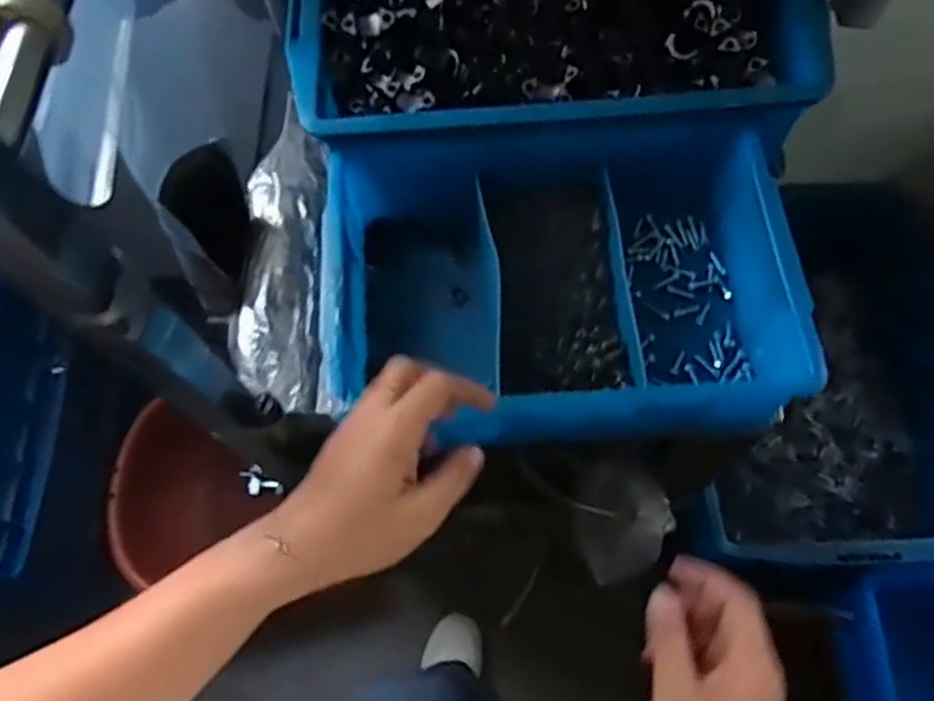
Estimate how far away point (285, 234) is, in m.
0.649
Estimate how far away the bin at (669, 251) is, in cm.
57.2
